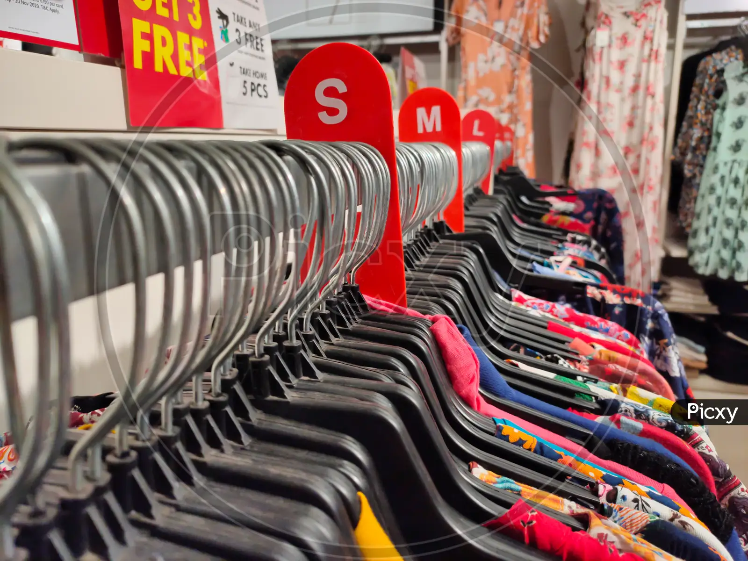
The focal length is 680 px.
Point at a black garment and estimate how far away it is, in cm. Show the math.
Location: (679, 484)
Edge pixels: (614, 439), (734, 527)
Apparent size = sqrt((734 - 614)^2 + (527 - 439)^2) = 149 px
Physical size ≈ 8.7 cm
Distance from the camera = focal length * physical size / apparent size = 680 * 8.7 / 149 = 39.7 cm
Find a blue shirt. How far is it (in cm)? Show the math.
Location: (553, 411)
Edge pixels: (459, 327), (693, 471)
Apparent size = sqrt((693 - 459)^2 + (471 - 327)^2) = 275 px
Physical size ≈ 17.2 cm
Distance from the camera = focal length * physical size / apparent size = 680 * 17.2 / 275 = 42.5 cm
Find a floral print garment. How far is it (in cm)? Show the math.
Location: (579, 464)
Edge pixels: (493, 420), (700, 521)
Apparent size = sqrt((700 - 493)^2 + (521 - 420)^2) = 230 px
Physical size ≈ 13.0 cm
Distance from the camera = focal length * physical size / apparent size = 680 * 13.0 / 230 = 38.4 cm
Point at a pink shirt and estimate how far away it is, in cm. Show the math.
Location: (470, 392)
Edge pixels: (364, 296), (692, 512)
Apparent size = sqrt((692 - 364)^2 + (512 - 296)^2) = 393 px
Physical size ≈ 22.4 cm
Distance from the camera = focal length * physical size / apparent size = 680 * 22.4 / 393 = 38.8 cm
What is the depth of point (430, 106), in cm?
56.2
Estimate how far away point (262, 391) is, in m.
0.299
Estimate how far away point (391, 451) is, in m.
0.293
